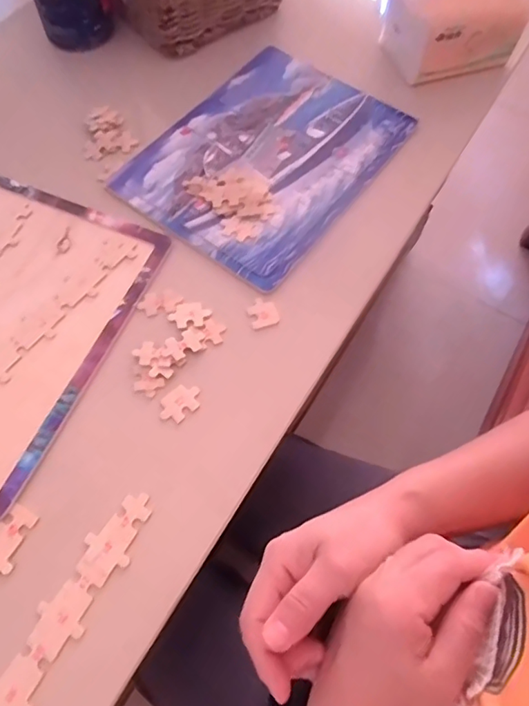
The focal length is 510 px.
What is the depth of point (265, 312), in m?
0.48
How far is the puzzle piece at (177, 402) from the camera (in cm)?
44.5
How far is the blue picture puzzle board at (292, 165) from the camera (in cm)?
56.5
